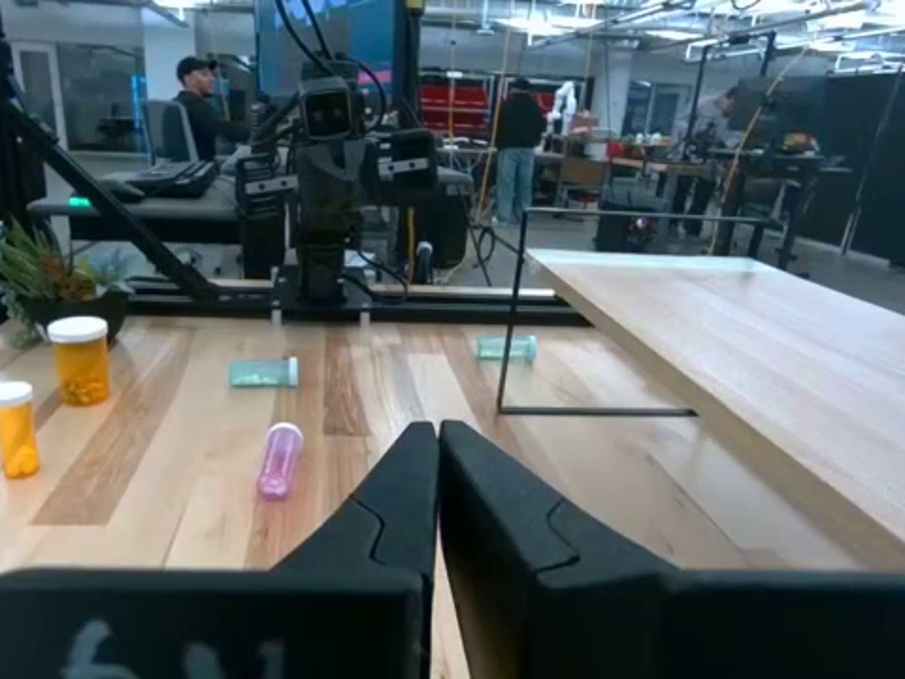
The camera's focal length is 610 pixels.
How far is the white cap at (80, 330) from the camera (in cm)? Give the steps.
True span ≈ 4.5 cm
Endpoints: (48, 330), (106, 330)
Apparent span = 106 - 48 = 58 px
Depth = focal length * true span / apparent span = 610 * 4.5 / 58 = 47.3 cm
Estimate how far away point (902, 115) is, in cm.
419.6
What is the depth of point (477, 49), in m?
3.888
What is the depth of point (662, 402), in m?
0.583
